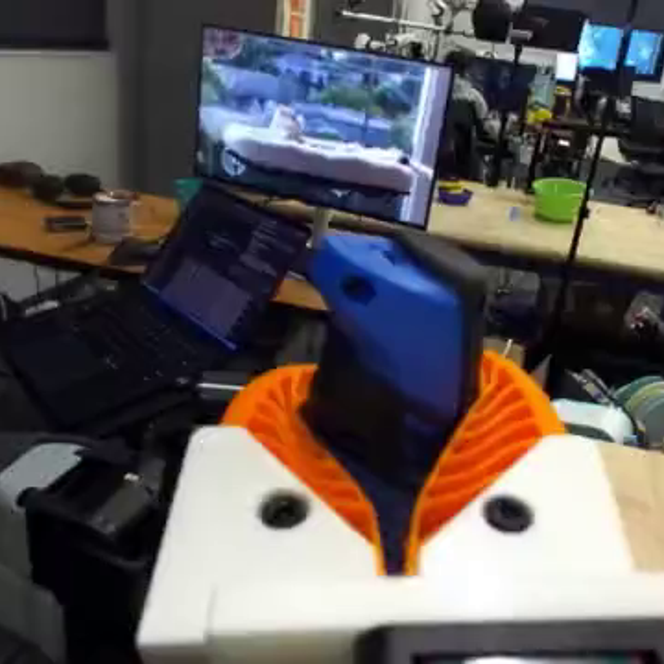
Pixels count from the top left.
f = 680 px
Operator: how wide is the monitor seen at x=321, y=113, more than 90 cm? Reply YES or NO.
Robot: NO
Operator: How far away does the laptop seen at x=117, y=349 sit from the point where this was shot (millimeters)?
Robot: around 938 mm
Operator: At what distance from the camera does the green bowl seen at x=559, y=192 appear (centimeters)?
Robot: around 258.9 cm
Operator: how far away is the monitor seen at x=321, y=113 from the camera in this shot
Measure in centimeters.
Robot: around 156.8 cm
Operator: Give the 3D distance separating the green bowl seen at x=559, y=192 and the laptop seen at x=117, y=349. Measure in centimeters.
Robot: around 204.0 cm
